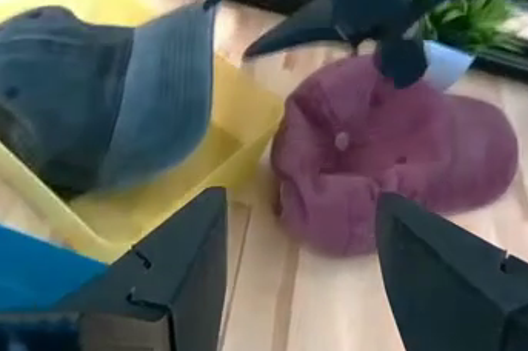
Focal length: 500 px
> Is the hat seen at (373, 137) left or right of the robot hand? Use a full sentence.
With the gripper as reference, the hat seen at (373, 137) sits to the right.
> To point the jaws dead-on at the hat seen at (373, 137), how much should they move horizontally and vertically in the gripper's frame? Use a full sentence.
The alignment correction needed for the hat seen at (373, 137) in the end effector's frame is 93 mm right and 116 mm down.
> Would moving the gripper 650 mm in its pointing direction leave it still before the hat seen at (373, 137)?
No
